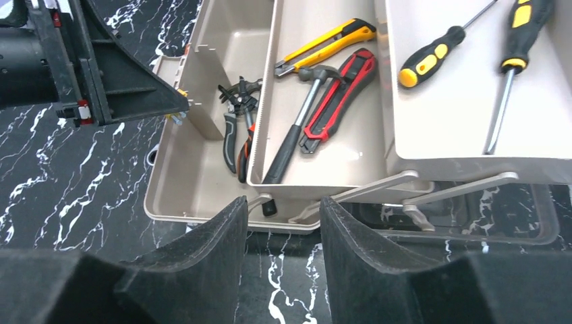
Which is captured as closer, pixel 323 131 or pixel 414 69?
pixel 414 69

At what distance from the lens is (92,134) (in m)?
0.526

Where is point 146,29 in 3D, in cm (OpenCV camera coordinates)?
(-30.5, -29.4, 62.9)

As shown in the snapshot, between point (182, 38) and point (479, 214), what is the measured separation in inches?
24.47

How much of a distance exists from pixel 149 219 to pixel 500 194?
0.518m

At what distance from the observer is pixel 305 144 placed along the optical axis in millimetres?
316

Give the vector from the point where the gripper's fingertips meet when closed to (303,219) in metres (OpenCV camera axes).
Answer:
(0.020, 0.042, 0.177)

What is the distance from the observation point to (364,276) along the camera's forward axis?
0.229 feet

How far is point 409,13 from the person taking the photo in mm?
306

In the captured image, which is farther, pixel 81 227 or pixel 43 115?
pixel 43 115

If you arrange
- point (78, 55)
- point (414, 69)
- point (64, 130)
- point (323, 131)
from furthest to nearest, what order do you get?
point (64, 130) → point (323, 131) → point (414, 69) → point (78, 55)

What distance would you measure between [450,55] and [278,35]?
20.7 cm

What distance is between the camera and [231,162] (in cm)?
45.0

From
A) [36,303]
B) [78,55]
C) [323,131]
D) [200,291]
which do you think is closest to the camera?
[36,303]

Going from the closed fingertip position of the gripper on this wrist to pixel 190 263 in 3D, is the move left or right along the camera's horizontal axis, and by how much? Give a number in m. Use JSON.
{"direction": "left", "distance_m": 0.020}

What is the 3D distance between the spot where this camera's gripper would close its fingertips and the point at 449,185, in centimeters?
17.5

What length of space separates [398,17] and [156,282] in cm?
34.1

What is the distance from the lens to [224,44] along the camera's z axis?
553mm

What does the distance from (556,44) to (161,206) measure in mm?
446

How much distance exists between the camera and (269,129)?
13.35 inches

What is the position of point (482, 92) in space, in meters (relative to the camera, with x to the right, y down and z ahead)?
(0.178, -0.066, 0.263)

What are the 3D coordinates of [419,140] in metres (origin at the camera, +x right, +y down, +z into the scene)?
(0.115, -0.022, 0.252)

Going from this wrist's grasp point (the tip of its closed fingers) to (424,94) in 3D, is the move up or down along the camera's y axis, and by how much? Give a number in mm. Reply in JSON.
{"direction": "up", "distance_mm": 84}

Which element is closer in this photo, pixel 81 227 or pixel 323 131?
pixel 323 131

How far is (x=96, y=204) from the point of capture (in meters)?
0.468

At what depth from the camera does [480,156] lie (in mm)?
197

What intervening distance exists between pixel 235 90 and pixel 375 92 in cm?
26.1
